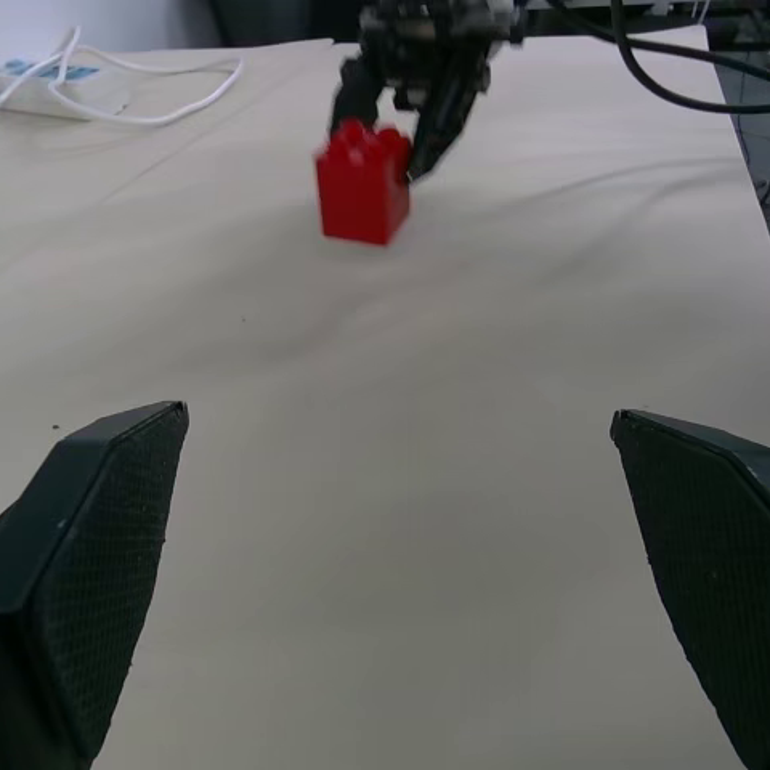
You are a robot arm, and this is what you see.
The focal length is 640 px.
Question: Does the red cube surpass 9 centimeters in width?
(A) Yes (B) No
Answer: B

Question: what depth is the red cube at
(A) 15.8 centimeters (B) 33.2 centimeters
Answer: B

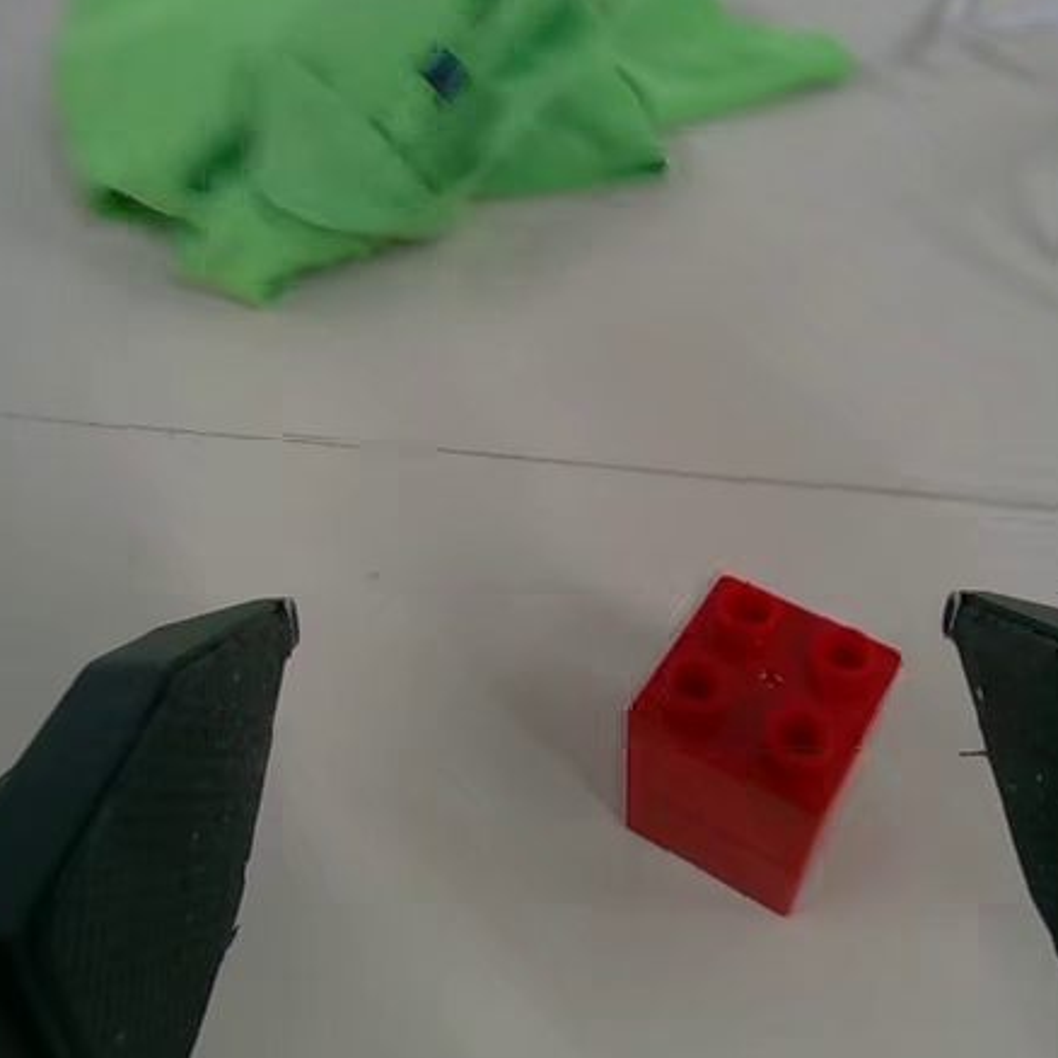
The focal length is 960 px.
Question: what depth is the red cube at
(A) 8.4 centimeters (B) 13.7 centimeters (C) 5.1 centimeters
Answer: B

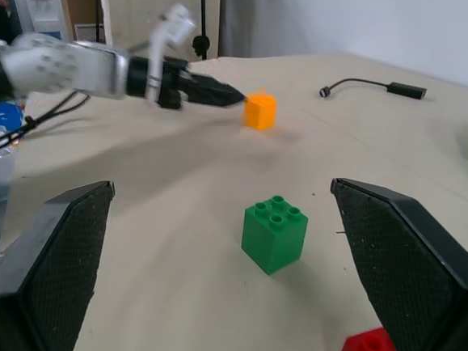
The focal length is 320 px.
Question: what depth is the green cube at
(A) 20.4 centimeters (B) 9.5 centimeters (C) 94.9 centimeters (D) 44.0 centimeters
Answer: A

